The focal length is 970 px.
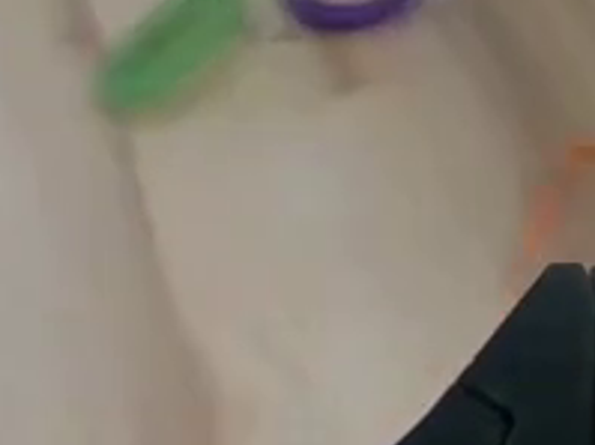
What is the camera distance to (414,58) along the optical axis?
1.104 ft

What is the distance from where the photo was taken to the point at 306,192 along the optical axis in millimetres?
321

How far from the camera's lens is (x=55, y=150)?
35.3 centimetres

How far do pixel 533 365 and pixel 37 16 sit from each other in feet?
1.12

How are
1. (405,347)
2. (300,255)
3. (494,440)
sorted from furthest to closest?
(300,255), (405,347), (494,440)

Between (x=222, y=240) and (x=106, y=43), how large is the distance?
9.9 cm

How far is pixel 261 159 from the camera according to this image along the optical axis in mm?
332

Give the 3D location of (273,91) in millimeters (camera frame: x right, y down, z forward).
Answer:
(-7, -46, 344)

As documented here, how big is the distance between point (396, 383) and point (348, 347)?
18 millimetres

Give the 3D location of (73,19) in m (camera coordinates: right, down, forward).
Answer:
(-0.081, -0.077, 0.381)

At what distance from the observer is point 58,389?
1.019 feet

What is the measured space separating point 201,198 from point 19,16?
0.12m

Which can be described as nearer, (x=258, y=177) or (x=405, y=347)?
(x=405, y=347)

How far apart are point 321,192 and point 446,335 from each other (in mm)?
65

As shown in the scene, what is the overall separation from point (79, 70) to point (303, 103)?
8.6 cm

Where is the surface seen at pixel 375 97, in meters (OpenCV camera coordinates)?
(0.027, -0.043, 0.333)

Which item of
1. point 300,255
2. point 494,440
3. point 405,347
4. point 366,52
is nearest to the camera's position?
point 494,440

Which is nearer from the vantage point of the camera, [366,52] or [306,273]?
[306,273]

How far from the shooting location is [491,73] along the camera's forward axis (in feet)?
1.07

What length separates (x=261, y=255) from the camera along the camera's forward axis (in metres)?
0.32

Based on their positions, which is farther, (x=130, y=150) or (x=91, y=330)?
(x=130, y=150)

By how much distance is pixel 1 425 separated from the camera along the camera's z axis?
0.31 metres

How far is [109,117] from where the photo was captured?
0.35 meters
